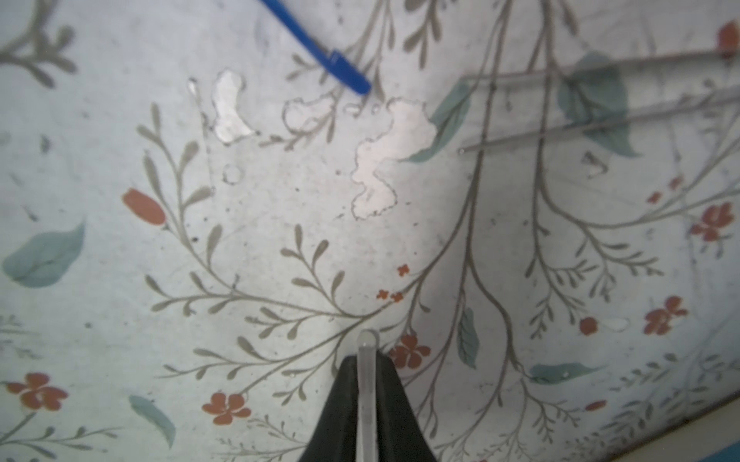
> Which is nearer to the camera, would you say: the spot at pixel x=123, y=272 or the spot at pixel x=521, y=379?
spot at pixel x=123, y=272
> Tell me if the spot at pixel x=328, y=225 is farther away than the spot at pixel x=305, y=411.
No.
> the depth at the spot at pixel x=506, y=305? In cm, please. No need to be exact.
9
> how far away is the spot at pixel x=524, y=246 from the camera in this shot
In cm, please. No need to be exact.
8
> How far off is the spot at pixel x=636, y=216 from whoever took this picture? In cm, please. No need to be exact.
8
